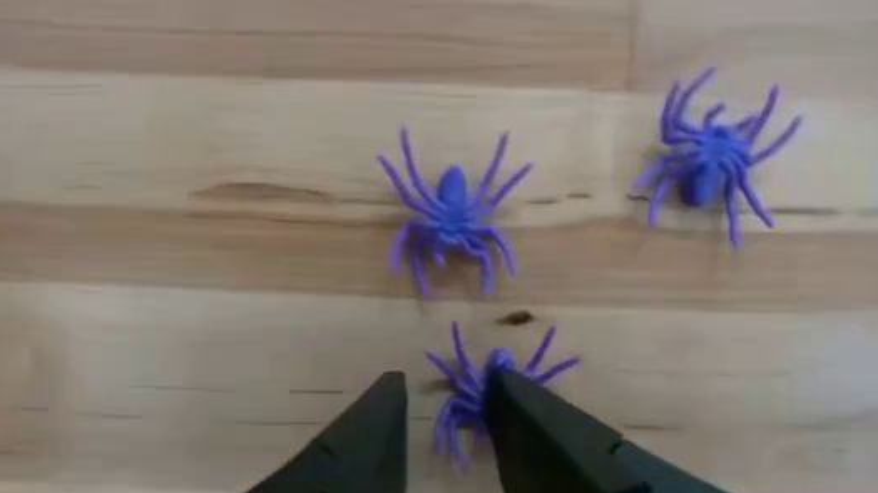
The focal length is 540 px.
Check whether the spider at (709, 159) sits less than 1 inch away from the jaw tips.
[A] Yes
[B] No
[B]
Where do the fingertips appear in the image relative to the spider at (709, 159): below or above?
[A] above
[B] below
[B]
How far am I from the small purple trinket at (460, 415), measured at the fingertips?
0.8 centimetres
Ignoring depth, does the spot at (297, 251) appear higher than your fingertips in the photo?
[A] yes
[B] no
[A]
